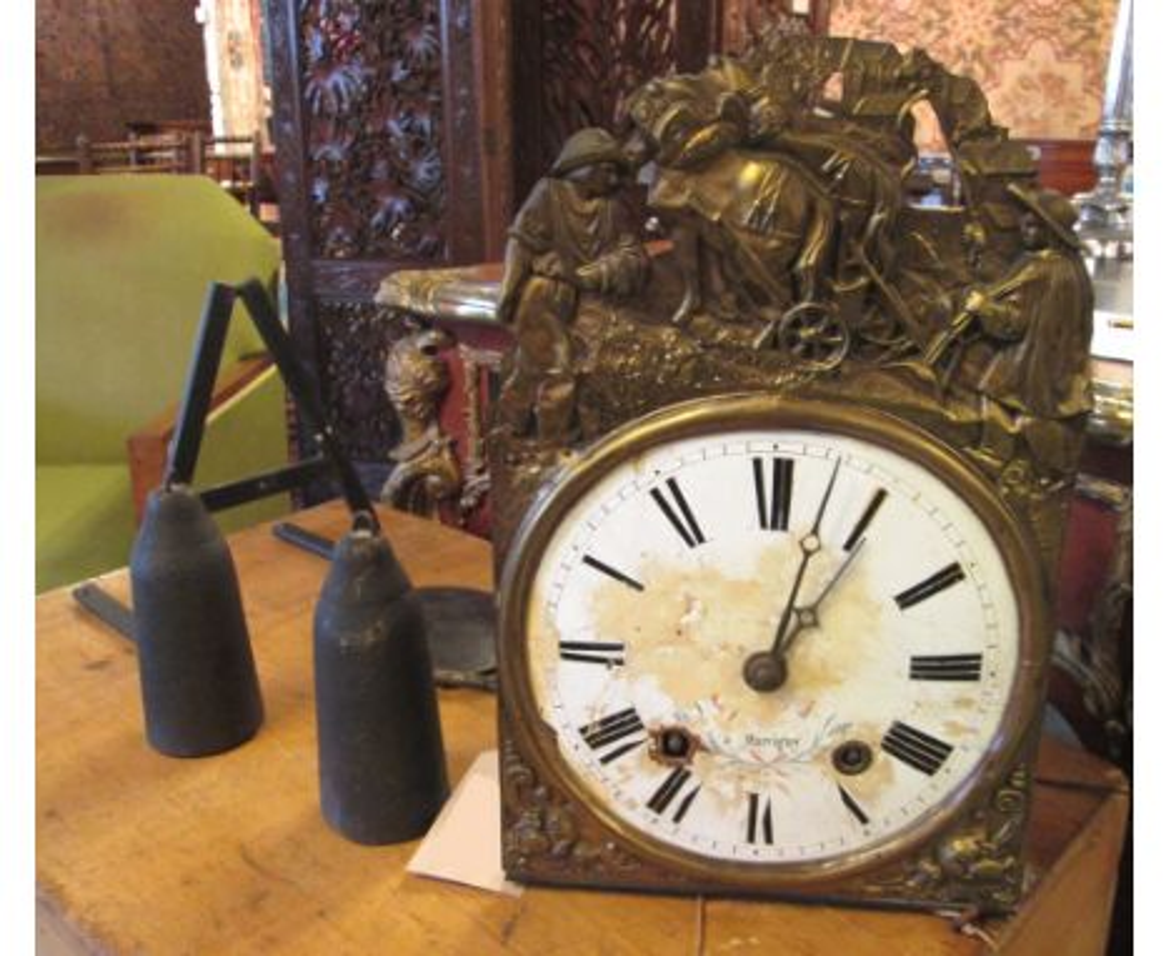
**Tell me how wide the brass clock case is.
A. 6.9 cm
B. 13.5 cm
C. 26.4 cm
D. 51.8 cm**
C

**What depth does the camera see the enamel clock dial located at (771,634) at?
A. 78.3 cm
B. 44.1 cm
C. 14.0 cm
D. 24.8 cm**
A

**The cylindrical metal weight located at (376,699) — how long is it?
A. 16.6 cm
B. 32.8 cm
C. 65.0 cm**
A

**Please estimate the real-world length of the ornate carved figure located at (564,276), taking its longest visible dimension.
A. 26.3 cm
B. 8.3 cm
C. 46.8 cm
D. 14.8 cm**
D

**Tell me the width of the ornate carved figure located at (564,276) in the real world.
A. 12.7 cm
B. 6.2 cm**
B

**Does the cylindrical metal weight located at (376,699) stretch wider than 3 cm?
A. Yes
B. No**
A

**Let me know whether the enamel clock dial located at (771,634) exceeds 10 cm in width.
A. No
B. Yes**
B

